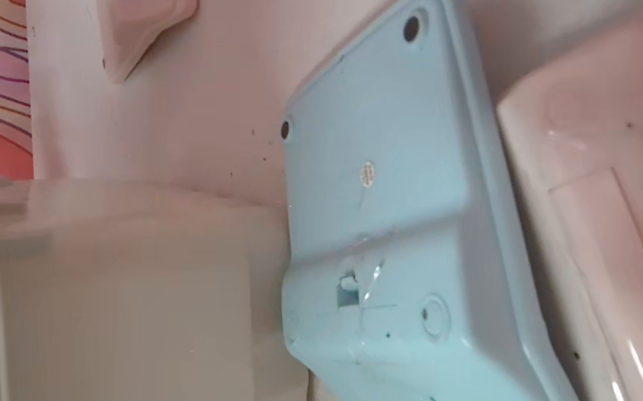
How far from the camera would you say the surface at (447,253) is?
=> 14.2 centimetres
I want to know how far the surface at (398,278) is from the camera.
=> 16.1 centimetres
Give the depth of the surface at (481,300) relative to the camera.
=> 13.6 centimetres
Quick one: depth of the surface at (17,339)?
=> 15.1 centimetres
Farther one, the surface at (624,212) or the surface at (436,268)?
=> the surface at (436,268)
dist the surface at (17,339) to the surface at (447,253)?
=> 12.3 centimetres
